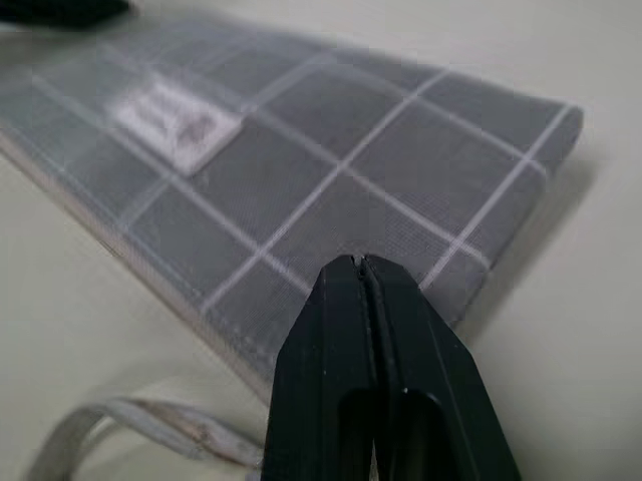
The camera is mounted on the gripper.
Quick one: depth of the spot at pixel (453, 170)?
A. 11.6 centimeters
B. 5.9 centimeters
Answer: A
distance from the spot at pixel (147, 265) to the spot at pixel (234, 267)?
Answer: 2.6 centimeters
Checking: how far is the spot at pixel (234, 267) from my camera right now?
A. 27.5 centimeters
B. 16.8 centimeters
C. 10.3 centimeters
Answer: C
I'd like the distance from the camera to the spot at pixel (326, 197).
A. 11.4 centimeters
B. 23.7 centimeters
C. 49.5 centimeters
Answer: A
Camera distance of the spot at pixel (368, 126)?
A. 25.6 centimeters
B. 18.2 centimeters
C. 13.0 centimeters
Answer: C
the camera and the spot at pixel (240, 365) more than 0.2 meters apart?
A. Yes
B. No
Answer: B
